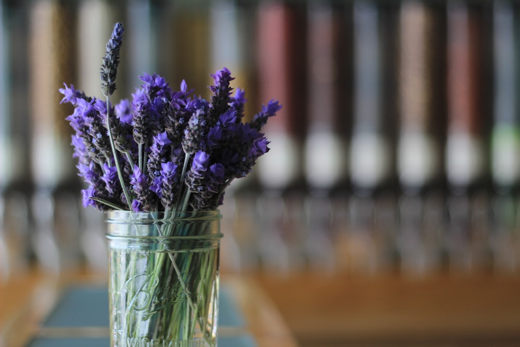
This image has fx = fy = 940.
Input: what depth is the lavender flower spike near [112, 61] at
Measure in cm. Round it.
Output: 55
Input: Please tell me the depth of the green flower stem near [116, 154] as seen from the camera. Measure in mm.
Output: 570
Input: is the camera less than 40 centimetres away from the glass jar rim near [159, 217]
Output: no
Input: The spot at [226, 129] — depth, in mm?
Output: 567
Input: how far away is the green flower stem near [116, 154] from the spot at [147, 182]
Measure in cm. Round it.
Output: 3
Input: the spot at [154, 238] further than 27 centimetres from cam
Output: yes
